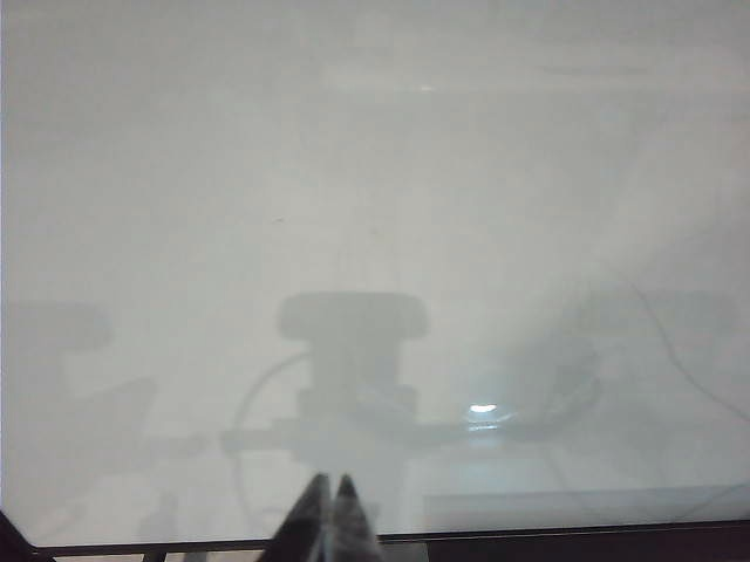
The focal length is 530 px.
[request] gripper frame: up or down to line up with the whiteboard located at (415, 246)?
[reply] Down.
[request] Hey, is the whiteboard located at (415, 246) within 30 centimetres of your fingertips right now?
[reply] Yes.
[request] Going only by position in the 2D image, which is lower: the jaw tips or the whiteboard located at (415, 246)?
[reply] The jaw tips.
